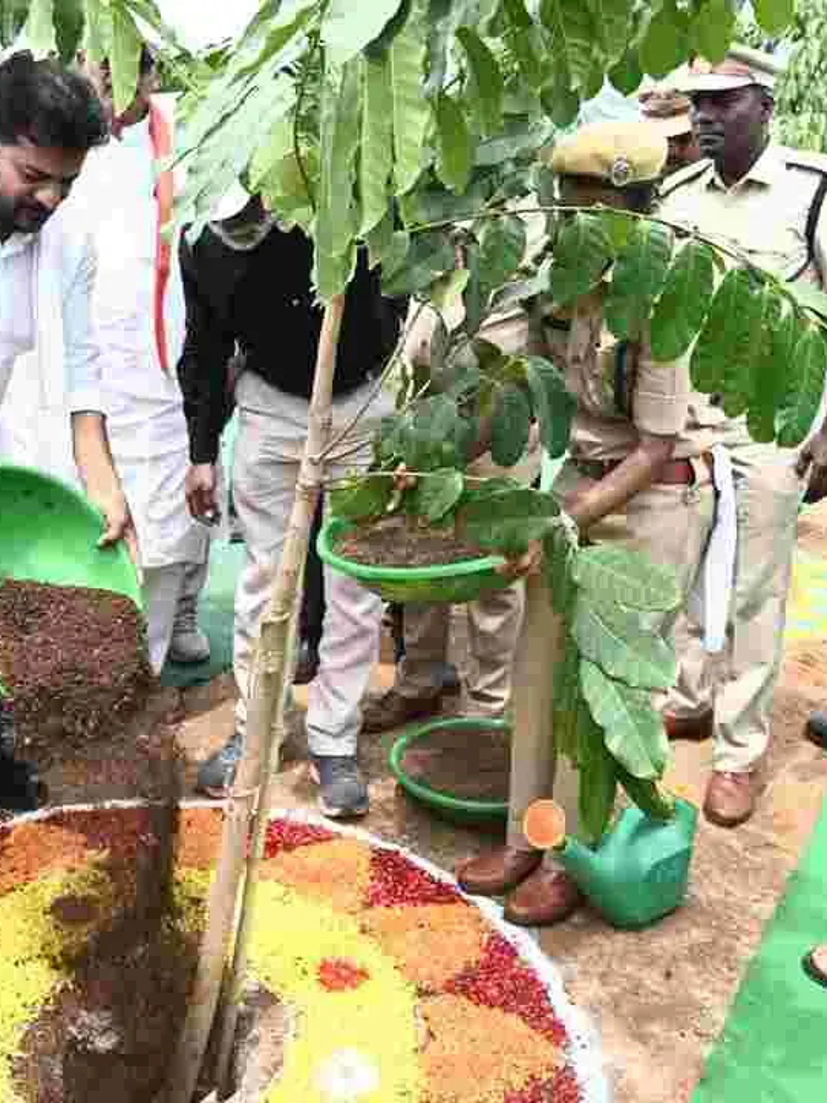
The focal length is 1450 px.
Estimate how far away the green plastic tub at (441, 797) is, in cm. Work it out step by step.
Opposite edges: (392, 741), (504, 818)
True size ≈ 26.8 cm
Apparent size = √((504 − 392)² + (818 − 741)²) = 136 px
Depth = focal length × true size ÷ apparent size = 1450 × 26.8 ÷ 136 = 285.7 cm
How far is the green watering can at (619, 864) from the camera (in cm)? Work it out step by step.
Opposite edges: (557, 855), (693, 855)
True size ≈ 23.7 cm
Apparent size = 693 − 557 = 136 px
Depth = focal length × true size ÷ apparent size = 1450 × 23.7 ÷ 136 = 252.7 cm
